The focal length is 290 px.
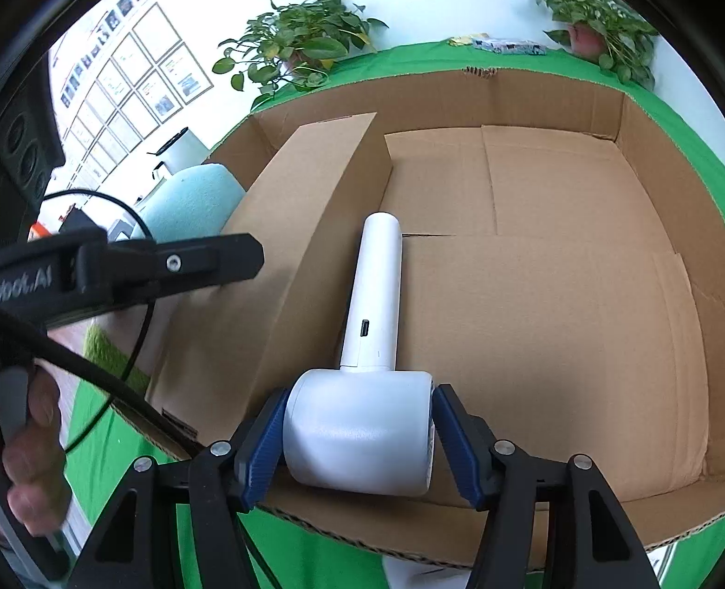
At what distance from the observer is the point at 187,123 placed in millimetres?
1110

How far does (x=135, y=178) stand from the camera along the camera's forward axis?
5.010ft

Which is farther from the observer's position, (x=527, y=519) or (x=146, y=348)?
(x=146, y=348)

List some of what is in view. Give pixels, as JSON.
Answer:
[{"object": "white hair dryer", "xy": [362, 413]}, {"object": "cardboard box", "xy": [547, 297]}, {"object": "upright cardboard divider", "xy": [306, 218]}]

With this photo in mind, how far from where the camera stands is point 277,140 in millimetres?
290

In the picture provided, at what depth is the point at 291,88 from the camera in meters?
0.640

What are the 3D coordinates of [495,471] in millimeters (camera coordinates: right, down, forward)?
(35, 45, 58)

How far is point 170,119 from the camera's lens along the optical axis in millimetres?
1081

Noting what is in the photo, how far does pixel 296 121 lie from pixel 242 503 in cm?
32.4

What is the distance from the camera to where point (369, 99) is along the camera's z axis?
23.1 cm

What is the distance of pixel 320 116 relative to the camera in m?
0.256

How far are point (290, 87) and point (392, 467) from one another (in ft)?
2.930

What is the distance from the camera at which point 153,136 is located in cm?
118.4

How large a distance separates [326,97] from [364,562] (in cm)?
36.7

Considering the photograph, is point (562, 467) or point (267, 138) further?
point (267, 138)

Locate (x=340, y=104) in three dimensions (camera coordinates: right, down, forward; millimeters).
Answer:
(-22, -192, 240)

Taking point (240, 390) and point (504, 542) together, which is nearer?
point (504, 542)

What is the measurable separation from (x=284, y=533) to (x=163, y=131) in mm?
1869
